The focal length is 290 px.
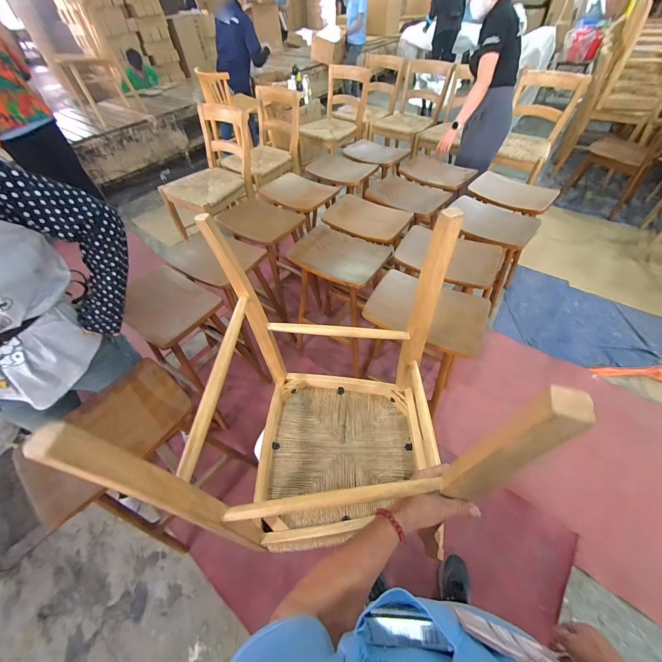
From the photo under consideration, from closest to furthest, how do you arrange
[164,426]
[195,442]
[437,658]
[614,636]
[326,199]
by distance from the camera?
[437,658] < [195,442] < [164,426] < [614,636] < [326,199]

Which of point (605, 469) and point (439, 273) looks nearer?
point (439, 273)

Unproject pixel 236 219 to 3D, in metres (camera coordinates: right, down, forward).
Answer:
(-0.533, -0.627, 1.611)

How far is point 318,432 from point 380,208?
3.581 ft

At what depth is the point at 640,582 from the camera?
1.071m

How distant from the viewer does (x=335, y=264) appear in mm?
1242

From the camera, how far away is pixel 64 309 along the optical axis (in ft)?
2.343

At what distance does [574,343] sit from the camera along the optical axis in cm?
169.7

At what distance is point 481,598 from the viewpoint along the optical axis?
114.3 cm

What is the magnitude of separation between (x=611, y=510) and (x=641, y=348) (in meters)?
0.967

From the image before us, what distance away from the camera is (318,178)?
69.82 inches

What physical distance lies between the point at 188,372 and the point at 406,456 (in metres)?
0.886

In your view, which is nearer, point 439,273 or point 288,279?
point 439,273

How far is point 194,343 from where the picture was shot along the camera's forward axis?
5.842 ft

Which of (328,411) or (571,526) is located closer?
(328,411)

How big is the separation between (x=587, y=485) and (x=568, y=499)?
0.337 feet

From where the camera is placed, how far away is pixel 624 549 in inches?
44.08

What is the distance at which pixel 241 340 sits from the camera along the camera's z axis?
136.3 cm

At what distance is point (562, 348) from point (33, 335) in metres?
2.342

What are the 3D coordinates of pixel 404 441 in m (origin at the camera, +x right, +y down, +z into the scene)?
(0.201, 0.305, 0.786)

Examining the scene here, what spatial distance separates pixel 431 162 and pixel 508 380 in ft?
4.429

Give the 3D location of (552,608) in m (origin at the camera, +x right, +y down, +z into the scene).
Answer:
(0.784, 0.982, 1.011)

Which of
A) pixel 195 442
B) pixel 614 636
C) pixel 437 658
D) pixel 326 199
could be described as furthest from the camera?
pixel 326 199
